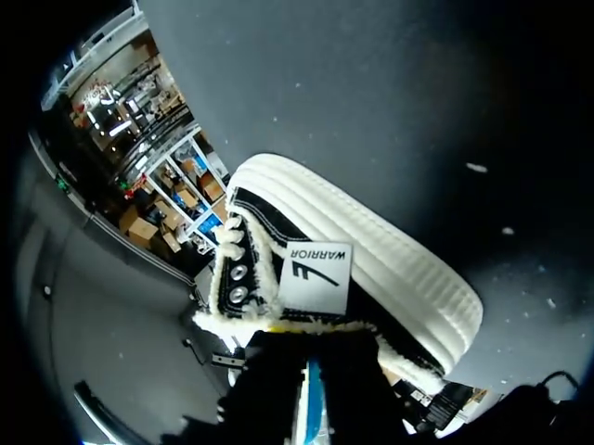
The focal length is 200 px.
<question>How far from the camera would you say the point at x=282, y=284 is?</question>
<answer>10.2cm</answer>
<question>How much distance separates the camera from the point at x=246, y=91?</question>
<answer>9.9cm</answer>
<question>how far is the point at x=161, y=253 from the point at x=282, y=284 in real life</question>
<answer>392.4cm</answer>
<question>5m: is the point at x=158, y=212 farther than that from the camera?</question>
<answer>Nope</answer>
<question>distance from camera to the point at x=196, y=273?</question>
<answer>392.2cm</answer>
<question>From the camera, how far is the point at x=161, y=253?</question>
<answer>287.8cm</answer>
